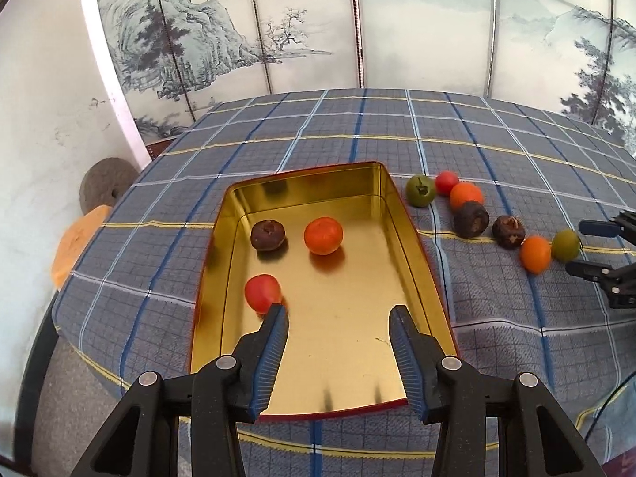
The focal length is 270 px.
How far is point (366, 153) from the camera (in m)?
0.390
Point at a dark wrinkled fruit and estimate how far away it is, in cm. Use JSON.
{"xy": [508, 230], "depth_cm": 24.1}
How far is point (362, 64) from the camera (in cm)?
83.6
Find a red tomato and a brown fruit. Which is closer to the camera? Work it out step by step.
Red tomato: at (263, 290), depth ≈ 20.9 cm
Brown fruit: at (268, 234), depth ≈ 26.4 cm
Comparison: 20.9 < 26.4
Answer: red tomato
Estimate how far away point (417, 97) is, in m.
0.559
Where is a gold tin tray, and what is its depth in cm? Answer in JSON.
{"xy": [339, 366], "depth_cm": 19.2}
